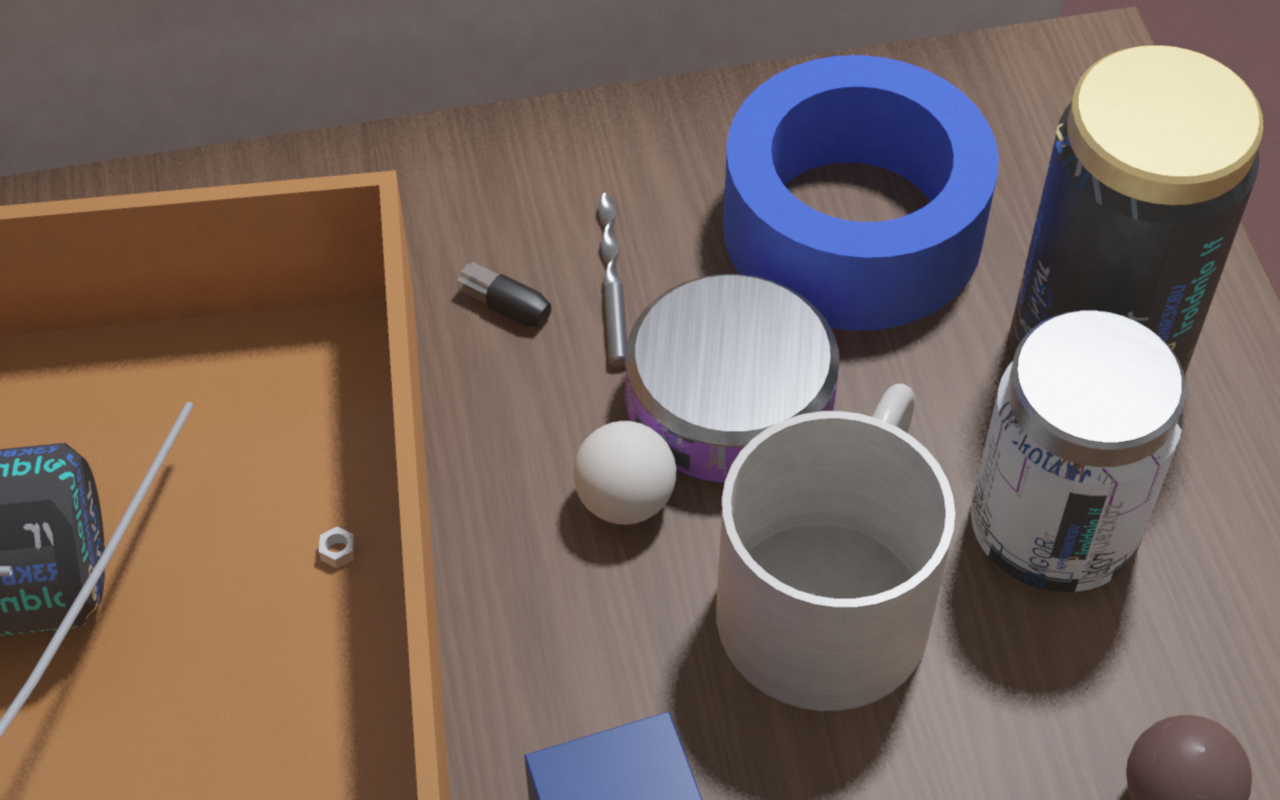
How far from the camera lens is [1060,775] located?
752 millimetres

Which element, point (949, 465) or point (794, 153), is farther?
point (794, 153)

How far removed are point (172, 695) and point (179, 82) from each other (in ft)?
1.236

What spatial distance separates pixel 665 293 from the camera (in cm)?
84.0

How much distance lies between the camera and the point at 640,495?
788 millimetres

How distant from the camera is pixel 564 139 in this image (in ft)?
3.062

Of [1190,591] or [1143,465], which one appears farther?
[1190,591]

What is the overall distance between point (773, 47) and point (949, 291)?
26.9 cm

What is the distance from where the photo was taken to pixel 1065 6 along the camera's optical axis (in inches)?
91.36

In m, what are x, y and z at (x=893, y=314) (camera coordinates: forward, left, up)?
(0.864, -0.106, 0.036)

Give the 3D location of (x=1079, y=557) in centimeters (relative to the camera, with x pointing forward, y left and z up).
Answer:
(76.9, -16.3, -5.8)

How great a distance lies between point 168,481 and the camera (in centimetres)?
82.3

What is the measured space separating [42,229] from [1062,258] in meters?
0.396

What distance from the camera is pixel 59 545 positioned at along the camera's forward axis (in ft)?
2.415

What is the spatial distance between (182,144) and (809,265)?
38.2 centimetres

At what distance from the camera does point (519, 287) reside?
866 mm

